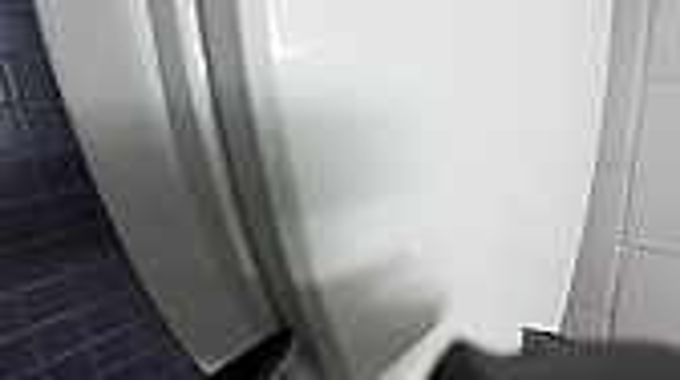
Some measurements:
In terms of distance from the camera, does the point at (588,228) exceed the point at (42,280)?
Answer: No.
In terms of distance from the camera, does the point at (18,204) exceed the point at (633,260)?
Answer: Yes.
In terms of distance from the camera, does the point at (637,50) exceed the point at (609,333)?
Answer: No.
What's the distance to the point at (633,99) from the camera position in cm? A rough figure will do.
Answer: 33
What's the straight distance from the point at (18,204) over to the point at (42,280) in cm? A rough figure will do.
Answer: 10
